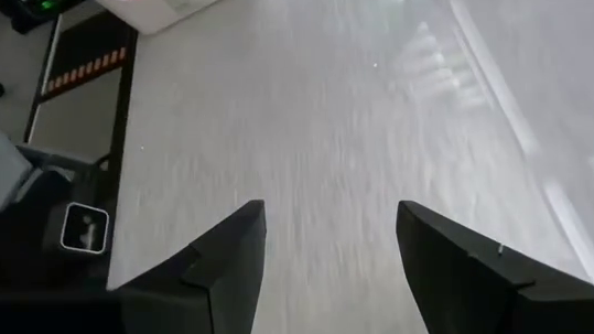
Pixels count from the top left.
Between the surface at (41, 133) and the surface at (161, 245), which is at greater depth?
Answer:
Looks like the surface at (41, 133).
Find the depth of the surface at (475, 27). A rough figure will do.
Answer:
It's roughly 12 inches from the lens.
Is it the case that the surface at (332, 87) is closer to the camera than the surface at (65, 106)?
Answer:
Yep
Next, the distance between the surface at (278, 250) and the surface at (41, 133). A rough figure will do.
Answer:
It's about 79 inches.
Report the depth value at the surface at (22, 20). A rough figure will do.
Answer:
Roughly 23 inches from the viewpoint.
